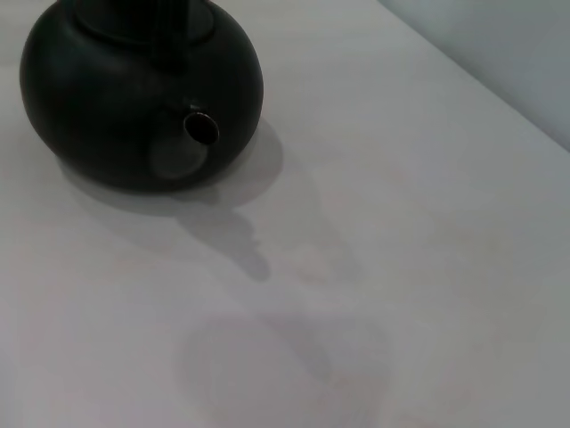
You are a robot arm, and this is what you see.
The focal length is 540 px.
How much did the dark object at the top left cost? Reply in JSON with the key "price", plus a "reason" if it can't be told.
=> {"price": null, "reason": "The photo doesn't show what it cost."}
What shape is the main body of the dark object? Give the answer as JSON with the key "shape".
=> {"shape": "round"}
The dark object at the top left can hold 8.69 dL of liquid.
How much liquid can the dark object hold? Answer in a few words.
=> 8.69 dL
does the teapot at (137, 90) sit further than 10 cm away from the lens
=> yep
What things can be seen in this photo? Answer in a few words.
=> a black teapot, a white surface
